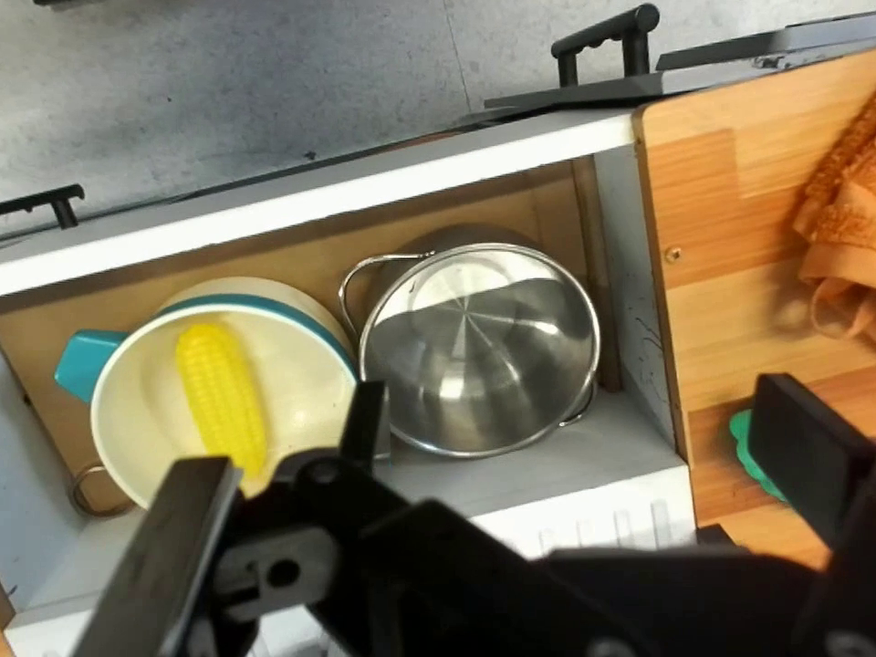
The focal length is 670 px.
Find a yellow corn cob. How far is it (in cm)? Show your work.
Location: (210, 354)
Endpoints: (191, 411), (257, 391)
Apparent size = √((257 - 191)² + (411 - 391)²) = 69 px
Physical size ≈ 3.4 cm
Depth = focal length · physical size / apparent size = 670 · 3.4 / 69 = 33.0 cm
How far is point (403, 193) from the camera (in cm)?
27.8
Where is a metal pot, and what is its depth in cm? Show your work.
Location: (482, 334)
Endpoints: (434, 233), (519, 447)
Apparent size = √((519 - 434)² + (447 - 233)²) = 230 px
Physical size ≈ 12.3 cm
Depth = focal length · physical size / apparent size = 670 · 12.3 / 230 = 35.8 cm
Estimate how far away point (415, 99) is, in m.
0.79
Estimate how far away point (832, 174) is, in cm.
27.1
